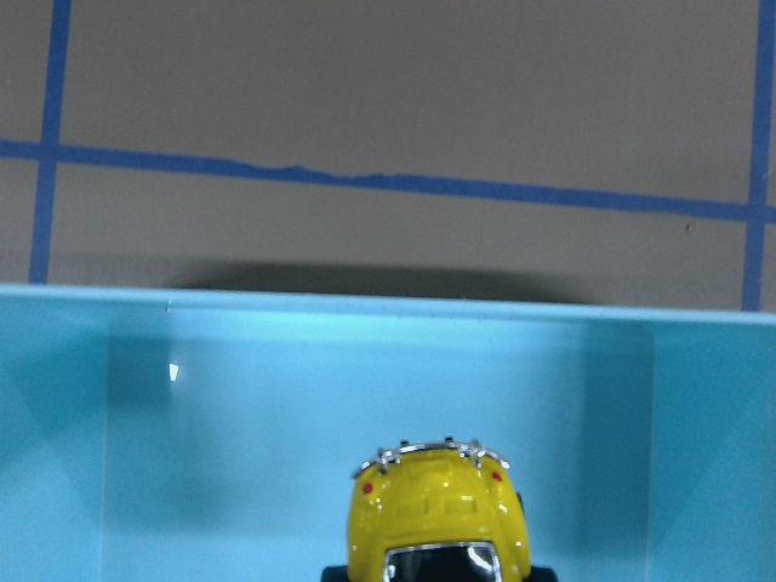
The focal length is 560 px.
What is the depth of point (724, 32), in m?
0.318
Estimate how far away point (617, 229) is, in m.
0.315
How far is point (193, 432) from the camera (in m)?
0.308
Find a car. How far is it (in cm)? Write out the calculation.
Location: (438, 514)
Endpoints: (351, 509), (523, 509)
Apparent span = 523 - 351 = 172 px
True span: about 4.3 cm
Distance from the camera = focal length * true span / apparent span = 560 * 4.3 / 172 = 14.0 cm
